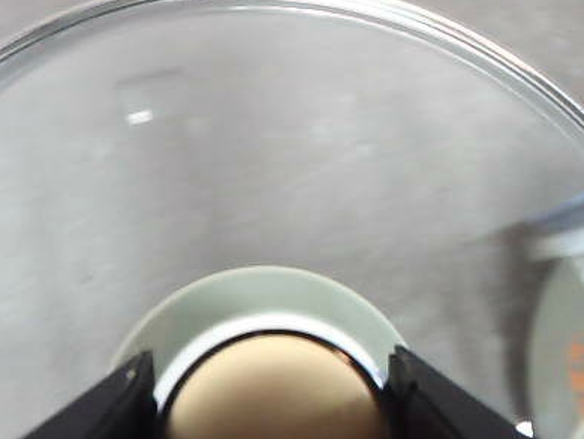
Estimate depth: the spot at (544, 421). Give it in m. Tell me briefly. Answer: Roughly 0.399 m.
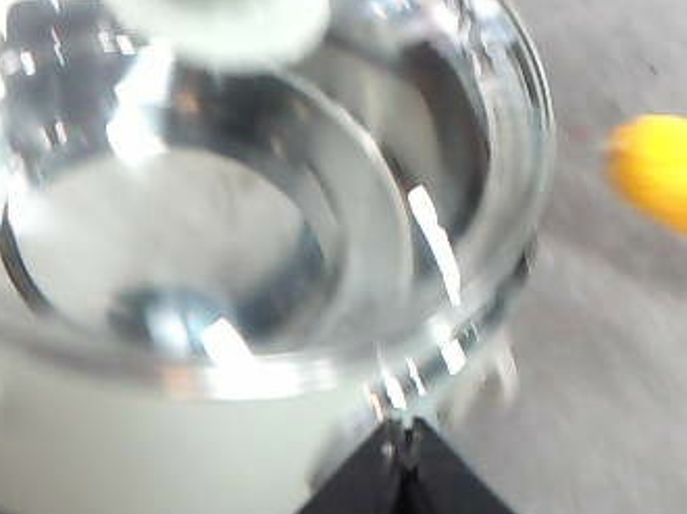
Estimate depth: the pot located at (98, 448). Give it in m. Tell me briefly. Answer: Roughly 0.273 m.
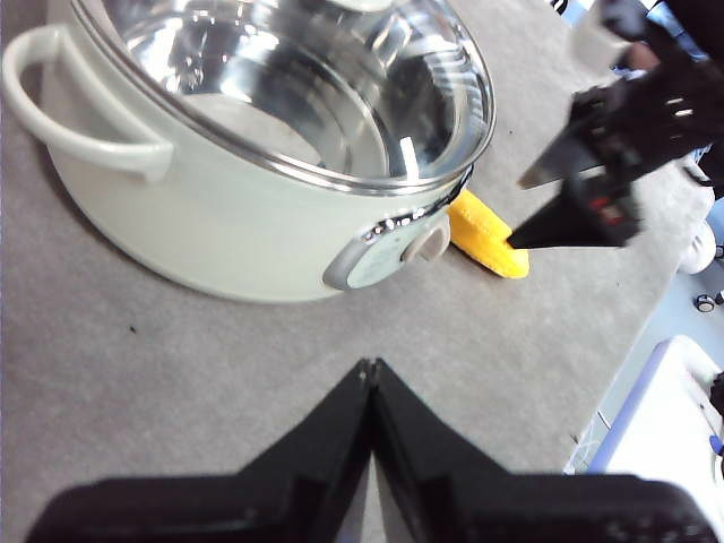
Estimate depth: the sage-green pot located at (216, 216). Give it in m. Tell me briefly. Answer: Roughly 0.239 m.
